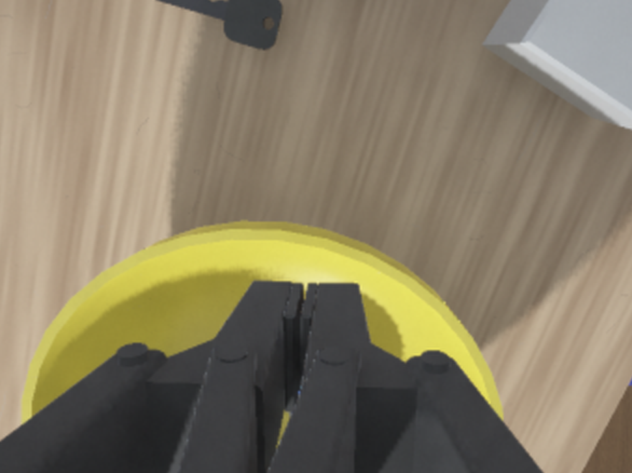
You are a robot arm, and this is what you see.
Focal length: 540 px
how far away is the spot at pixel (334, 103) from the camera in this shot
About 0.195 m.

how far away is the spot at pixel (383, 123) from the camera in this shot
About 0.196 m.

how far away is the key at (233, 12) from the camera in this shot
About 0.185 m.

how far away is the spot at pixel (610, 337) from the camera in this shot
About 0.218 m.

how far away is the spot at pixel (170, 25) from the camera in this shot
About 0.191 m.

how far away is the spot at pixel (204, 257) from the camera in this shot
About 0.195 m.

